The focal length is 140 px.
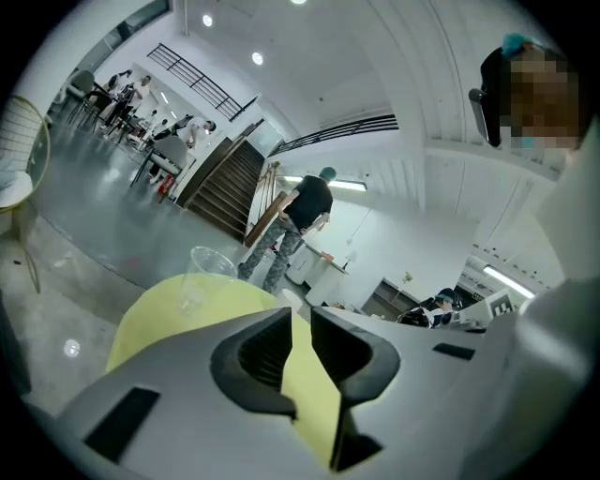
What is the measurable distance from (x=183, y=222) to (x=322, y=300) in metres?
2.22

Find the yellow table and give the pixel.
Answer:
(160, 314)

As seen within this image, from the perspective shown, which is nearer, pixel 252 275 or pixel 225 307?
pixel 225 307

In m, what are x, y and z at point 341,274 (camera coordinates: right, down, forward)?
(0.635, 0.534, 2.073)

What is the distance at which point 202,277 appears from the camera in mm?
203

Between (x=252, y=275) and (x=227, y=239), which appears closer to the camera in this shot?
(x=252, y=275)

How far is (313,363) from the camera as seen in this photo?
331 mm

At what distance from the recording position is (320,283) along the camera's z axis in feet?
6.88

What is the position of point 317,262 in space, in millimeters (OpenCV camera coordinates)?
(338, 465, 2719)

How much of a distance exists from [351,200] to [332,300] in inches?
87.88

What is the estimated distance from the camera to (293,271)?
2.59 metres

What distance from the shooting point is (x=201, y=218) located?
6.591 feet

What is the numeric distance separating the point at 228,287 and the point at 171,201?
217.0 cm

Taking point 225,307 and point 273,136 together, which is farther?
point 273,136

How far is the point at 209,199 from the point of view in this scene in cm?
230.9

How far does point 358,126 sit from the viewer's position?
240.4 cm

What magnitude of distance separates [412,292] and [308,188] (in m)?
1.93

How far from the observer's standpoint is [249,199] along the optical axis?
10.910 feet
